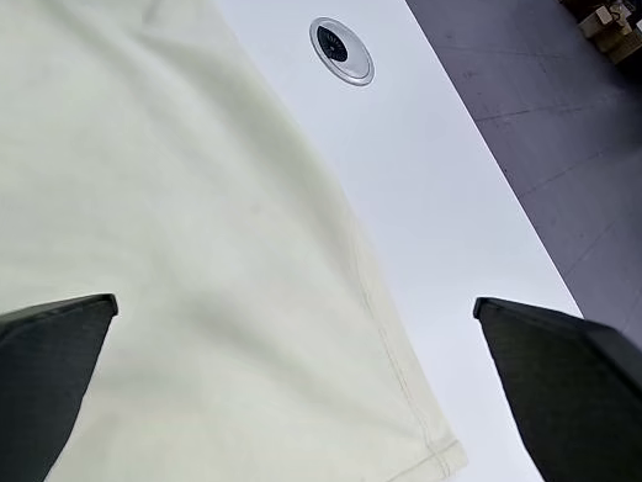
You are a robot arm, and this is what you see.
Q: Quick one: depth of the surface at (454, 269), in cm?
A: 27.3 cm from the camera.
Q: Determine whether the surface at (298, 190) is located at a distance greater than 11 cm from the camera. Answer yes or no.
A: Yes.
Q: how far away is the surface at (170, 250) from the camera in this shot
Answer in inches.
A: Maybe 6.3 in.
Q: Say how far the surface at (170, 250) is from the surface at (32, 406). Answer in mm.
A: Around 102 mm.
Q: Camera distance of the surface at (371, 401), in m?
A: Roughly 0.185 m.
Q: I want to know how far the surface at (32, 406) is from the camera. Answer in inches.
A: Close to 2.4 in.
